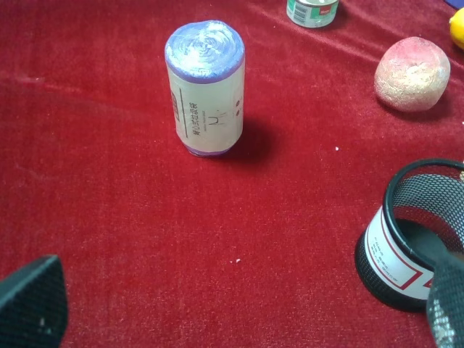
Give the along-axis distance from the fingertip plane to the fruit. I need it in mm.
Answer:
331
